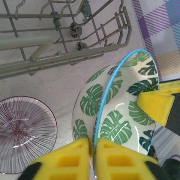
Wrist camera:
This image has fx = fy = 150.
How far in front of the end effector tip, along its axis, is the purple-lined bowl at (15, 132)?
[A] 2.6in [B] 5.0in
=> [B] 5.0in
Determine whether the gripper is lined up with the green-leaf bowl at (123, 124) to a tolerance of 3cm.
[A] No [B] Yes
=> [A] No
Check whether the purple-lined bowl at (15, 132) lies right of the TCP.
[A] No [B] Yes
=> [A] No
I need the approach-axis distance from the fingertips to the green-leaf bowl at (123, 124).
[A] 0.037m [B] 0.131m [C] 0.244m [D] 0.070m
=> [D] 0.070m
